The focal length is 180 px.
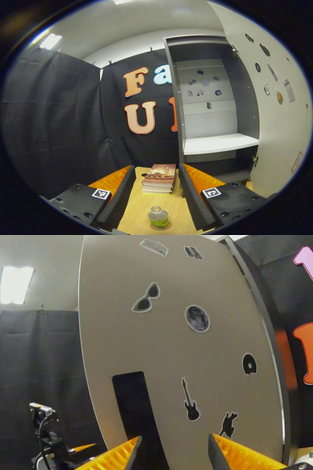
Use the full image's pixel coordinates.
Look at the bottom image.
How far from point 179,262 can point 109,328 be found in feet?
0.503

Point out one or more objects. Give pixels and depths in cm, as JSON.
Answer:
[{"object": "grey cabinet door", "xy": [176, 374], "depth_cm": 17.3}]

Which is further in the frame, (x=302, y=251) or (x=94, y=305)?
(x=302, y=251)

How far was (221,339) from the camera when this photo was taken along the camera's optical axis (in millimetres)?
219

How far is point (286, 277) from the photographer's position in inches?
18.59

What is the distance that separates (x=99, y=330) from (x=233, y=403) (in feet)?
0.602

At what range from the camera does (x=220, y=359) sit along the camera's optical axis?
20.9 centimetres

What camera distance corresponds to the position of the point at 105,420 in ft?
0.424

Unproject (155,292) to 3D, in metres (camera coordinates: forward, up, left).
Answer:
(0.186, 0.075, 0.001)

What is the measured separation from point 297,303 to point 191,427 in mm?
607

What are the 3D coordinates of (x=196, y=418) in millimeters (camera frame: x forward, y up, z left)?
(173, -78, -42)

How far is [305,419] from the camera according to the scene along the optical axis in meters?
0.426

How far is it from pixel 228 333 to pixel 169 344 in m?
0.099

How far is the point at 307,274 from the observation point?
410mm

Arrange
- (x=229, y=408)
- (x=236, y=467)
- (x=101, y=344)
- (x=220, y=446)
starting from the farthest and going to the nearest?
(x=229, y=408)
(x=101, y=344)
(x=220, y=446)
(x=236, y=467)

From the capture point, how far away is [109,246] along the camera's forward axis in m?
0.170

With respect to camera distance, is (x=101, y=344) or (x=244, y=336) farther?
(x=244, y=336)

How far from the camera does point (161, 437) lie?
5.82 inches
